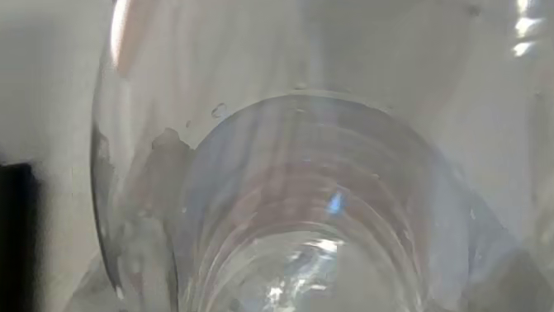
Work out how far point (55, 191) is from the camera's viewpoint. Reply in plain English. It's roughly 0.377 metres from the lens.
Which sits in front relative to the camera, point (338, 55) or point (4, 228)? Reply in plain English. Point (4, 228) is nearer.
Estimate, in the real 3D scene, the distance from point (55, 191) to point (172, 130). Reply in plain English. Roughly 0.095 metres in a straight line.
